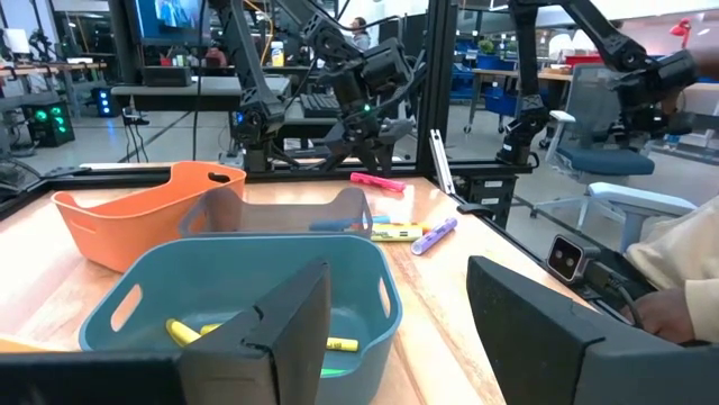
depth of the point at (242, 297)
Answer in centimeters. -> 34.7 cm
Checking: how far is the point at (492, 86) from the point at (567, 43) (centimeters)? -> 143.7 cm
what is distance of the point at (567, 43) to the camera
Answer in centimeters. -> 350.7 cm
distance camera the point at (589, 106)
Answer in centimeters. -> 243.2 cm
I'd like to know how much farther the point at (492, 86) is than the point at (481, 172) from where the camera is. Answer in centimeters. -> 409.0 cm
